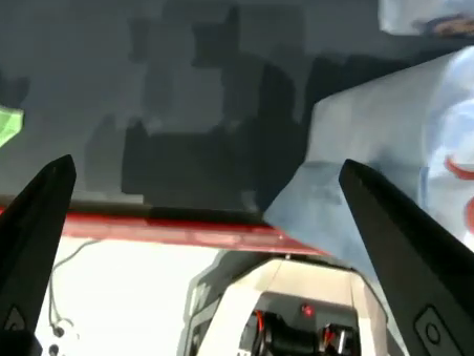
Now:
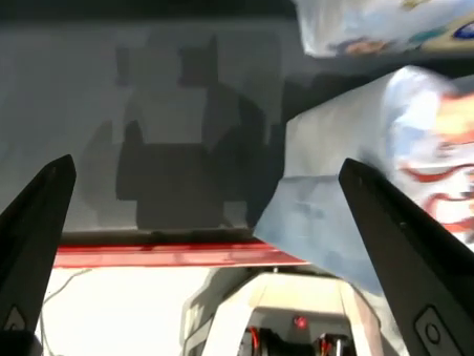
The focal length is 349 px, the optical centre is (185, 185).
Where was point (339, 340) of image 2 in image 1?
[343, 331]
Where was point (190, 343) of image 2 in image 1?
[195, 321]
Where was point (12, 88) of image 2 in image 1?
[60, 45]
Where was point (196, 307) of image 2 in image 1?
[203, 285]
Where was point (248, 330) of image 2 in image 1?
[254, 313]
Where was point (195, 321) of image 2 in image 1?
[201, 300]
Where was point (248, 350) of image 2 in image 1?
[252, 332]
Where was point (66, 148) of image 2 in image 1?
[114, 114]
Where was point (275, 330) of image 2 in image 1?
[281, 315]
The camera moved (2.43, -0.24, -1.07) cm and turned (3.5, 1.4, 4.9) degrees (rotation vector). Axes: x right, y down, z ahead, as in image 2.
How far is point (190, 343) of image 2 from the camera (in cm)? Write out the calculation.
Match in image 1: (195, 321)
Lens distortion: small
Without the rotation = (195, 321) rotated by (-3.5, -1.4, -4.9) degrees = (199, 345)
Parallax in x = 199 − 190 = 9 px, too small to triangulate
Depth ≈ 93.0 cm
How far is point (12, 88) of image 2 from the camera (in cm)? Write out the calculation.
Match in image 1: (60, 45)
Lens distortion: small
Without the rotation = (60, 45) rotated by (-3.5, -1.4, -4.9) degrees = (43, 79)
Parallax in x = 43 − 12 = 31 px
Pixels from centre = 43 − 185 = -142 px
Depth = (focal length × move right − pixels from centre × move ahead) / parallax = (349 × 2.43 − (-142) × (-1.07)) / 31 = (848.07 − 151.94) / 31 = 696.13 / 31 = 22.5 cm
